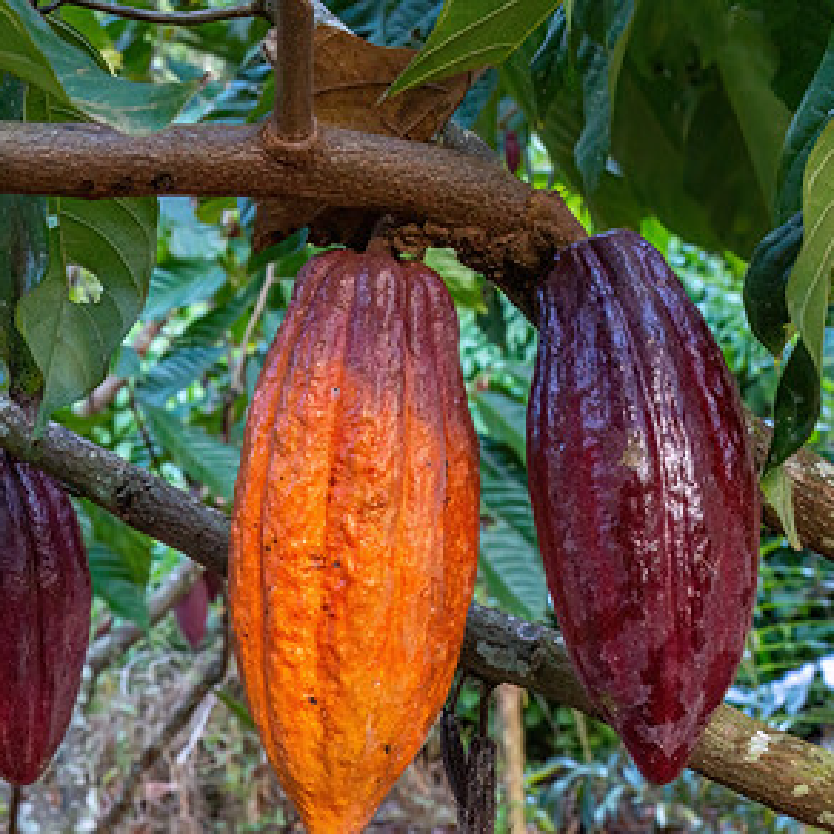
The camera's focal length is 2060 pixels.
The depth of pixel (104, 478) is 0.953m.
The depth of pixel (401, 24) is 1.016m.
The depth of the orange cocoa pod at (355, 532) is 0.681m.
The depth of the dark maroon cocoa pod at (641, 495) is 0.683m.
